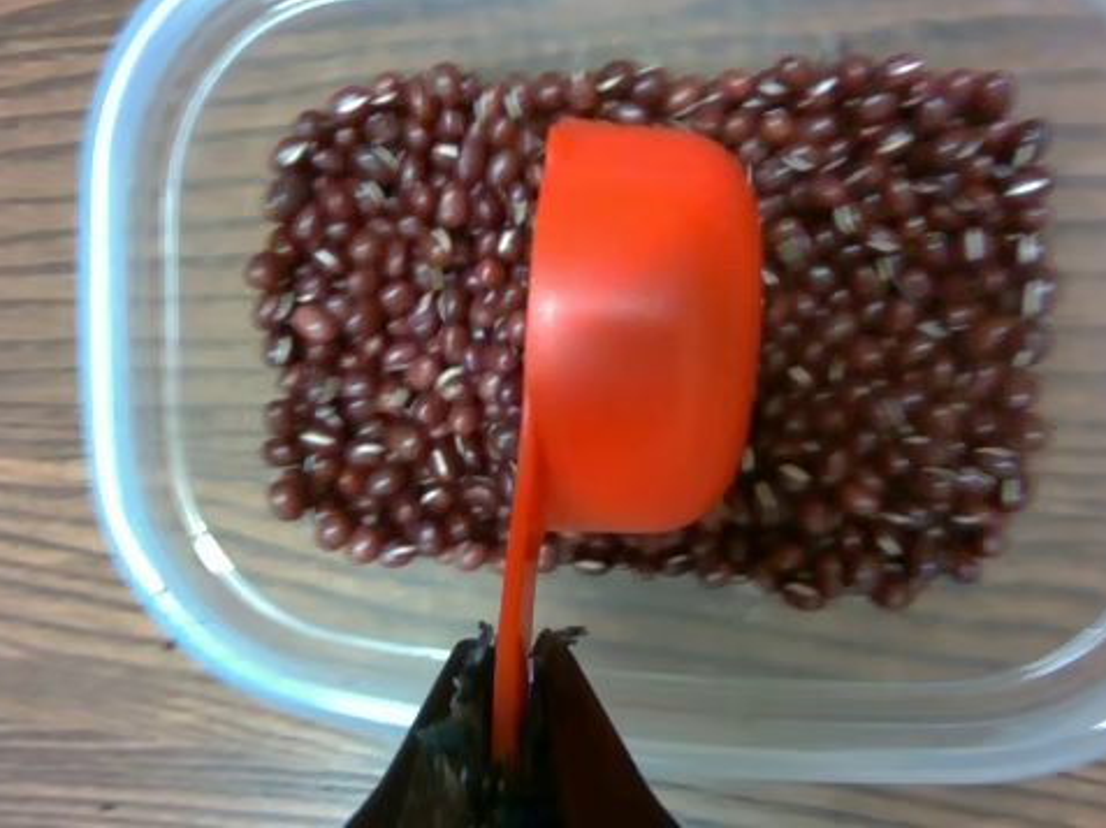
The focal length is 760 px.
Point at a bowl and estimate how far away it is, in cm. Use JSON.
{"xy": [1039, 664], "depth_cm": 16.1}
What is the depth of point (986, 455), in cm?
12.1
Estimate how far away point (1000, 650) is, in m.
0.162
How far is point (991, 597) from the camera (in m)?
0.161
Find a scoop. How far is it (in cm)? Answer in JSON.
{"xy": [643, 286], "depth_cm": 9.0}
